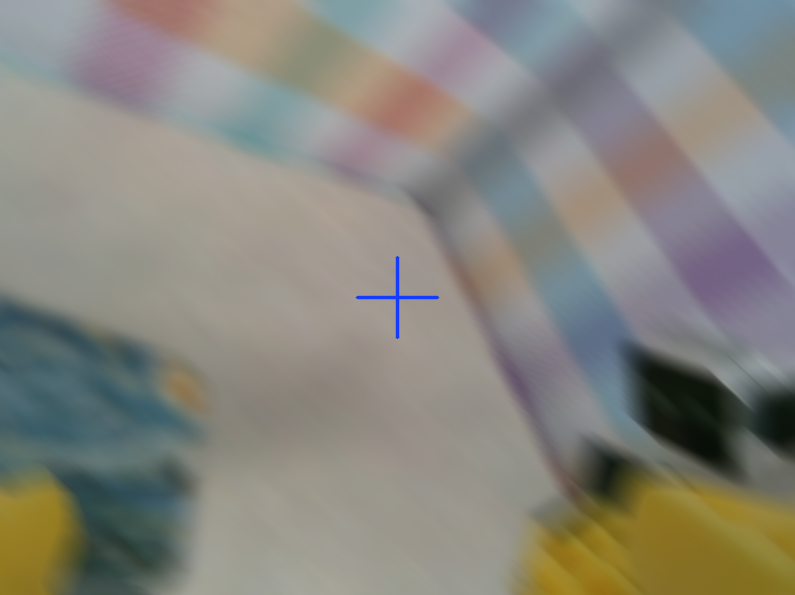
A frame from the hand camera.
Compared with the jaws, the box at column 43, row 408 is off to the left.
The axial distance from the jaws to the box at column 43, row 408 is 15.1 cm.
